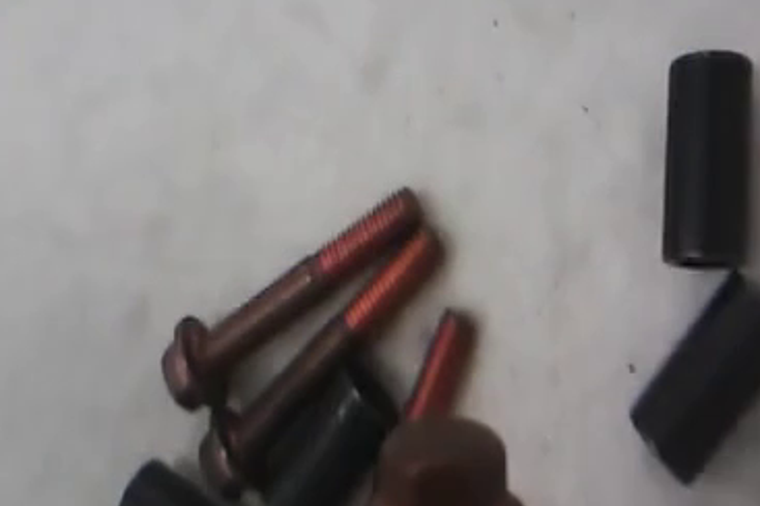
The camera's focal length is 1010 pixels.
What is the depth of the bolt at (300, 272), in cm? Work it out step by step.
True size ~ 6.6 cm
Opposite edges: (169, 390), (378, 203)
Size in pixels = sqrt((378 - 169)**2 + (390 - 203)**2) = 280 px
Distance from the camera = focal length * true size / size in pixels = 1010 * 6.6 / 280 = 23.8 cm
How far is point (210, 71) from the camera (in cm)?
25.4
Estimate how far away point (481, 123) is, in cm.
23.3
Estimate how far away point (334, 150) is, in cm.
24.3
